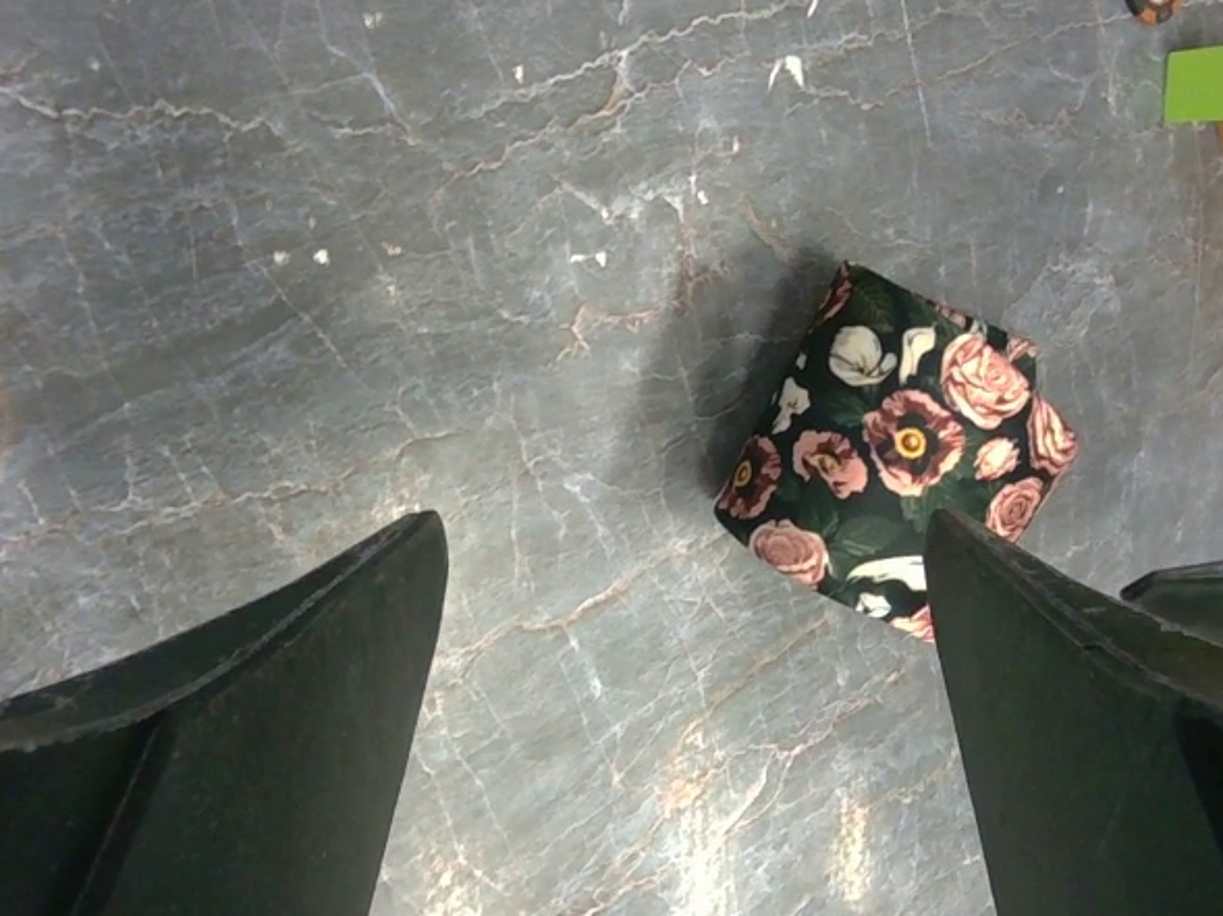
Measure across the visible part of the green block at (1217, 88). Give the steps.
Physical span ≈ 2.5 cm
Edges: (1215, 47), (1220, 122)
Apparent span = √((1220 - 1215)² + (122 - 47)²) = 75 px
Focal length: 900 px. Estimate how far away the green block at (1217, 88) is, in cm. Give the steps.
Depth = focal length · physical span / apparent span = 900 · 2.5 / 75 = 30.0 cm
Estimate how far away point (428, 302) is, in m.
0.184
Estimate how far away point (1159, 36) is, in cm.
31.4
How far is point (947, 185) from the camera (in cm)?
26.7
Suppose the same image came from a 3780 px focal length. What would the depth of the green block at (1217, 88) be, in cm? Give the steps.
Depth = focal length · physical span / apparent span = 3780 · 2.5 / 75 = 126.0 cm
